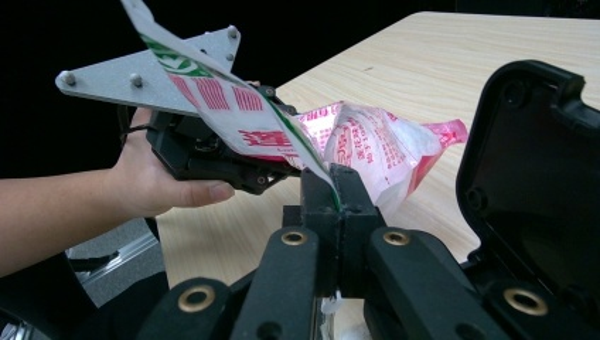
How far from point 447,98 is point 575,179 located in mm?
311

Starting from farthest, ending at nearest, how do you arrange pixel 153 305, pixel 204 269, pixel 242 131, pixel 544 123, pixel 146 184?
pixel 153 305, pixel 204 269, pixel 146 184, pixel 242 131, pixel 544 123

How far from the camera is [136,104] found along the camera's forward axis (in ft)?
0.47

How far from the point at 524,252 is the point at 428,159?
0.06 meters

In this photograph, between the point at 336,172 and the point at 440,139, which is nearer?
the point at 336,172

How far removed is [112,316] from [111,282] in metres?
1.06

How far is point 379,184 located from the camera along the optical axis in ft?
0.46

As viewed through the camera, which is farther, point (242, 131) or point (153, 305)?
point (153, 305)

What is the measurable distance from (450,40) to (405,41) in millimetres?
77

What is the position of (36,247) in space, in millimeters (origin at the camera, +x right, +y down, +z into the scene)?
(-242, 71, 281)

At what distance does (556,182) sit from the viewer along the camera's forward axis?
0.09m

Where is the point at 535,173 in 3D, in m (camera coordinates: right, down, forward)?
(0.078, 0.001, 0.101)

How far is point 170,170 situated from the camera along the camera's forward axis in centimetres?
21.1

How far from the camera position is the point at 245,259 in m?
0.28

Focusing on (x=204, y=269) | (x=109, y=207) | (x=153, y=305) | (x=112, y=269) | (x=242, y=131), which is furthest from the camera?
(x=112, y=269)

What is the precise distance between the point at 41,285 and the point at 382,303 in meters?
0.47

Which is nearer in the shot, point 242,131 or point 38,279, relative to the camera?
point 242,131

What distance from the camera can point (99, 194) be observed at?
25.6 centimetres

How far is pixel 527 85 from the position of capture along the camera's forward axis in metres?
0.10

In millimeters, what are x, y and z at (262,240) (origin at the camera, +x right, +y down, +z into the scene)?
(-36, 68, 296)

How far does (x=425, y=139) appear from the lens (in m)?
0.17

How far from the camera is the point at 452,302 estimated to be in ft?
0.17

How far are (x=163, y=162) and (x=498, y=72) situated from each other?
7.56 inches
